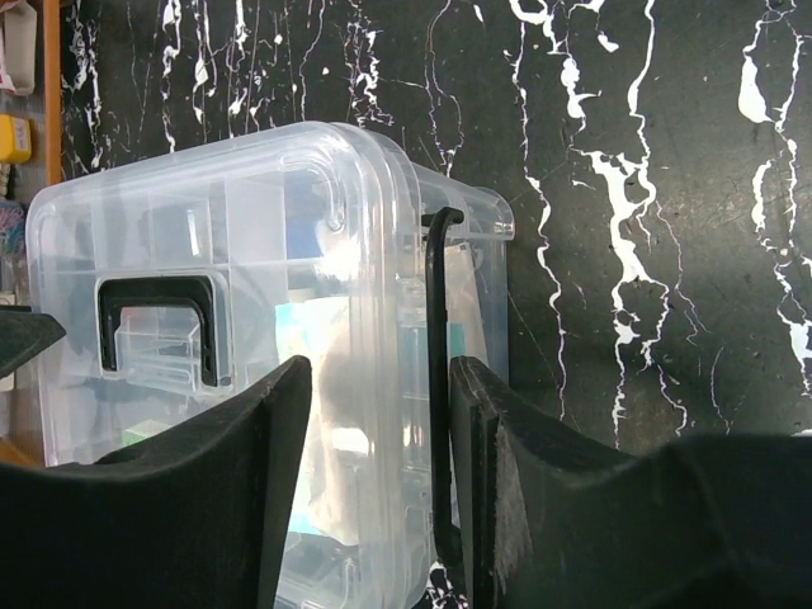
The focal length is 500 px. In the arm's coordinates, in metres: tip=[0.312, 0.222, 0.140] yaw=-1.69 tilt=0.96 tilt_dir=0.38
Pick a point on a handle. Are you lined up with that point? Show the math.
Handle: pixel (184, 292)
Where the gripper would land if lowered vertically: (379, 365)
Gap right in the image ≈ -0.080 m
Gap up in the image ≈ 0.020 m
Image right, in the arm's axes = (cos(yaw), sin(yaw)) = (cos(-1.69), sin(-1.69)) = (-0.119, -0.993)
Image up, in the arm's axes = (-sin(yaw), cos(yaw)) = (0.993, -0.119)
Move = gap right × image right + gap up × image up = -0.080 × (-0.119, -0.993) + 0.020 × (0.993, -0.119) = (0.029, 0.077) m
Goal = tip + move = (0.312, 0.222) + (0.029, 0.077) = (0.341, 0.299) m
Length of the move = √(0.029² + 0.077²) = 0.082 m
Lined up (within 0.02 m)? 0.082 ≥ 0.02, so no
